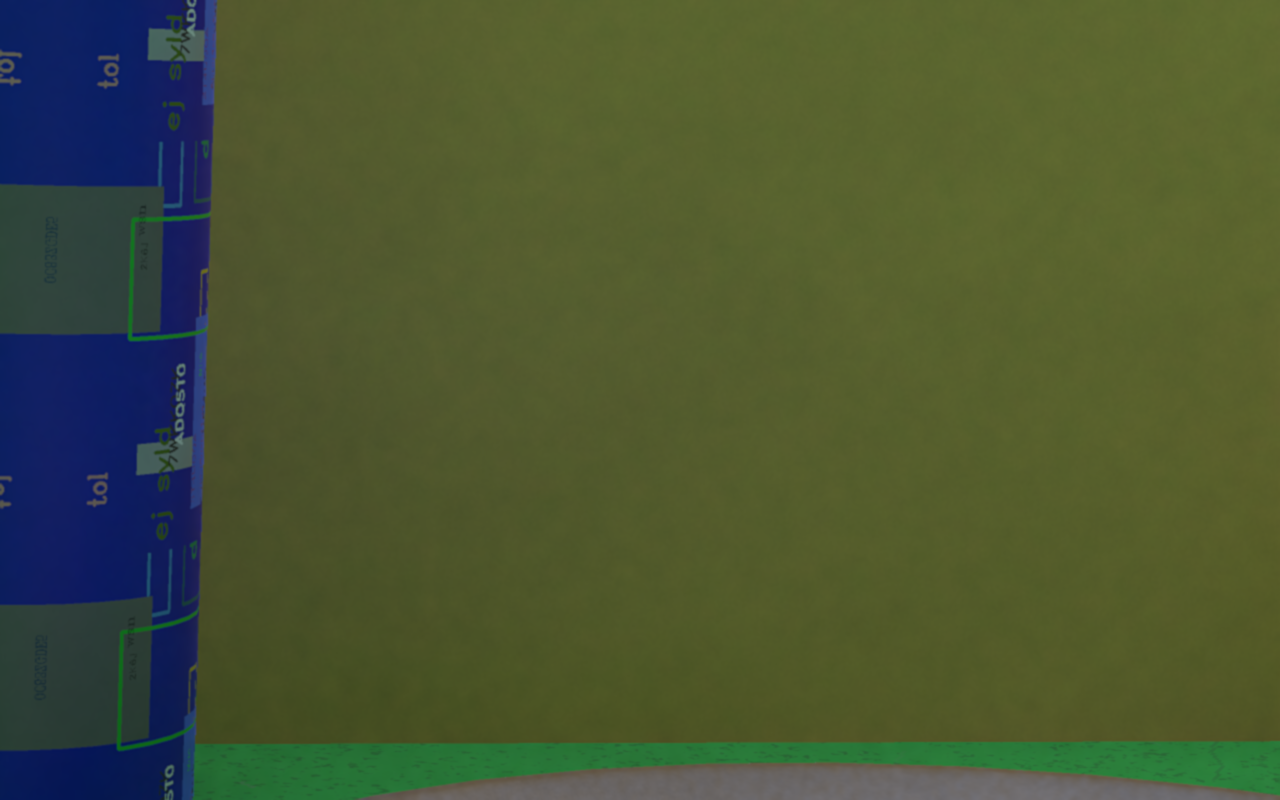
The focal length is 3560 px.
[request] quick q: the spot at pixel column 242, row 595 under 0.41 m from the cam? (yes/no)
[reply] No.
[request] distance from camera to the spot at pixel column 130, row 704? No need to be exact.
[reply] 0.46 m.
[request] Along the viewing direction, how far away is the spot at pixel column 70, row 667? No need to be exact.
[reply] 0.45 m.
[request] Depth reading at the spot at pixel column 1240, row 692? No need to be exact.
[reply] 0.57 m.
